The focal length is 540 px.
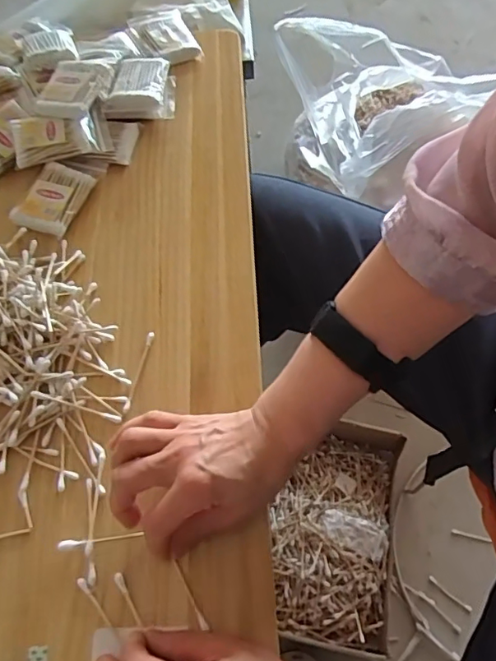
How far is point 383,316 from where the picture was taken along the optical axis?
1.151 feet

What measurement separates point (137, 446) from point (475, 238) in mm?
258

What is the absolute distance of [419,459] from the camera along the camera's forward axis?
87.7 centimetres

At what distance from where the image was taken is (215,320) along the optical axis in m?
0.49

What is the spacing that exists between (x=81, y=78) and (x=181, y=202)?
6.58 inches

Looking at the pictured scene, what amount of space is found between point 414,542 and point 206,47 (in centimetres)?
77.1

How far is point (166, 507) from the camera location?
1.181 feet

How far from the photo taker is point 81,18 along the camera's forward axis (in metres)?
0.75

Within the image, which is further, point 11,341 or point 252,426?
point 11,341

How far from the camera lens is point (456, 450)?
45.1 cm

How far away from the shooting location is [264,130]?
126.2 cm

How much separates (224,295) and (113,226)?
134 mm

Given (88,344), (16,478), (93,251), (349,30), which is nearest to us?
(16,478)

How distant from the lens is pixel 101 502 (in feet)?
1.36

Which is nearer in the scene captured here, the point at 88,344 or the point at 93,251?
the point at 88,344

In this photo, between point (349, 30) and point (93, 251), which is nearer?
point (93, 251)

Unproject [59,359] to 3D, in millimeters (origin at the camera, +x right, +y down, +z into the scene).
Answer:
(-159, 24, 465)

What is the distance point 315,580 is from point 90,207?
23.37 inches

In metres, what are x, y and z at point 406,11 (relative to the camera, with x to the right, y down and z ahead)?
(0.418, -0.843, 1.390)

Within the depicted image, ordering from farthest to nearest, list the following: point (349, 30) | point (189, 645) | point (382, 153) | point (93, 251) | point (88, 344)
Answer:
point (349, 30), point (382, 153), point (93, 251), point (88, 344), point (189, 645)

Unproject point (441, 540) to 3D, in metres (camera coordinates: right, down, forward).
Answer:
(0.305, 0.330, 0.854)

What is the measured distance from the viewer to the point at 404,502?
86.8cm

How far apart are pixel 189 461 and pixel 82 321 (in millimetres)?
176
